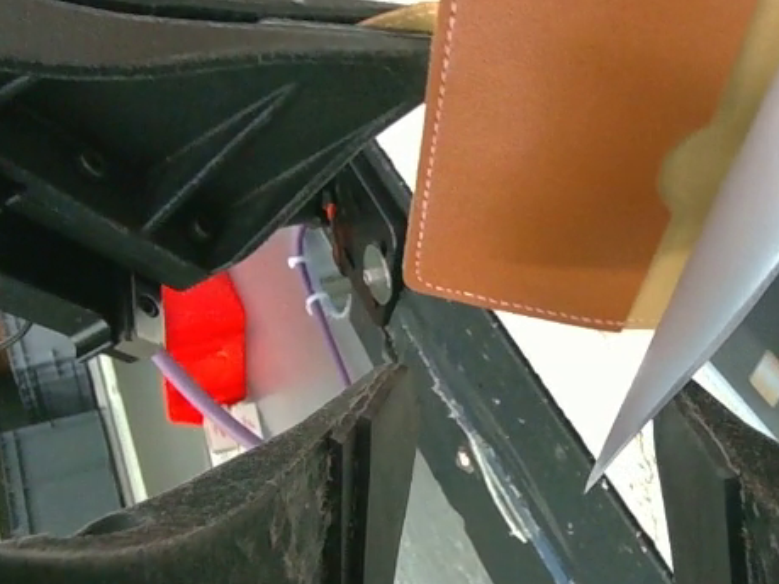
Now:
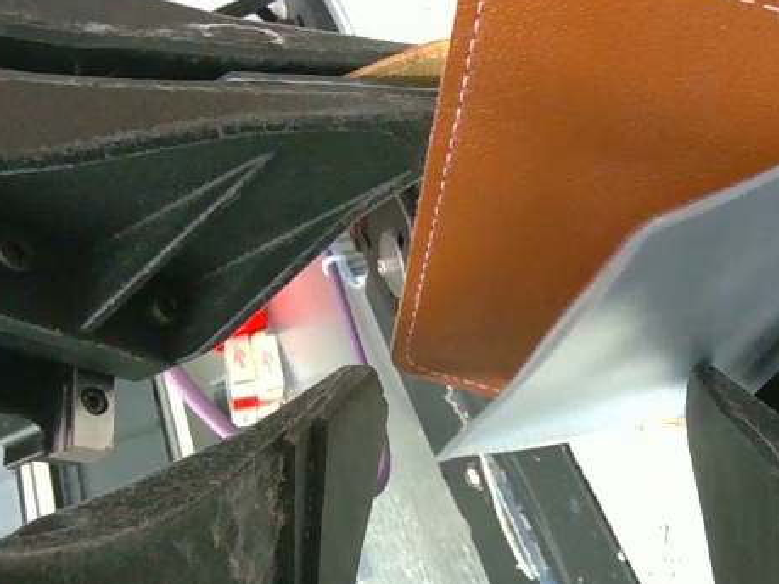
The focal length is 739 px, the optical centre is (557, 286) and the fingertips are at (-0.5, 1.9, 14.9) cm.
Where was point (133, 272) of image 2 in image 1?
[183, 183]
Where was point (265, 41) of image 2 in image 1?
[289, 0]
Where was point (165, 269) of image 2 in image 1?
[208, 183]
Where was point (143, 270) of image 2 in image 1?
[192, 181]
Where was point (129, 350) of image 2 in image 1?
[178, 255]
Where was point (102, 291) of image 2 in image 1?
[159, 199]
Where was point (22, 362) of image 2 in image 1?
[94, 263]
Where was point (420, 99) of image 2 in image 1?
[410, 41]
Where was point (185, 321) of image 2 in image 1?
[219, 239]
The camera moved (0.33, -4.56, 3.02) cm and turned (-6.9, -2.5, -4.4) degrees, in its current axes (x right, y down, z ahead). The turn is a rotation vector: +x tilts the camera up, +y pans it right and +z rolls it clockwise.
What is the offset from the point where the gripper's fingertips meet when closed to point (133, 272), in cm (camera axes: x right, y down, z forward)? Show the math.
In image 1: (183, 183)
Lens distortion: small
Without the rotation = (183, 183) rotated by (6.9, 2.5, 4.4) degrees = (226, 66)
Disparity in y = 66 - 272 = -206 px
Pixels from centre = 66 - 286 = -220 px
Depth = (focal length × move down - pixels from centre × move ahead) / disparity = (739 × (-4.56) - (-220) × 3.02) / (-206) = (-3369.84 - (-664.4)) / (-206) = -2705.44 / (-206) = 13.1 cm
Right of the camera = (x - centre x) × depth / focal length = (133 - 557) × 13.1 / 739 = -7.5 cm
Down from the camera = (y - centre y) × depth / focal length = (272 - 286) × 13.1 / 739 = -0.2 cm
Offset = (right, down, depth) - fingertips = (-7.5, -0.2, 13.1) - (-0.5, 1.9, 14.9) = (-7.0, -2.1, -1.8) cm
Between the fingers? no
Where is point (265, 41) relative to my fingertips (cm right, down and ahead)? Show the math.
In image 1: (289, 0)
Lens distortion: small
Without the rotation = (289, 0) rotated by (6.9, 2.5, 4.4) degrees = (338, -123)
Disparity in y = -123 - 41 = -164 px
Pixels from centre = -123 - 286 = -409 px
Depth = (focal length × move down - pixels from centre × move ahead) / disparity = (739 × (-4.56) - (-409) × 3.02) / (-164) = (-3369.84 - (-1235.18)) / (-164) = -2134.66 / (-164) = 13.0 cm
Right of the camera = (x - centre x) × depth / focal length = (265 - 557) × 13.0 / 739 = -5.1 cm
Down from the camera = (y - centre y) × depth / focal length = (41 - 286) × 13.0 / 739 = -4.3 cm
Offset = (right, down, depth) - fingertips = (-5.1, -4.3, 13.0) - (-0.5, 1.9, 14.9) = (-4.6, -6.2, -1.9) cm
Between the fingers? no
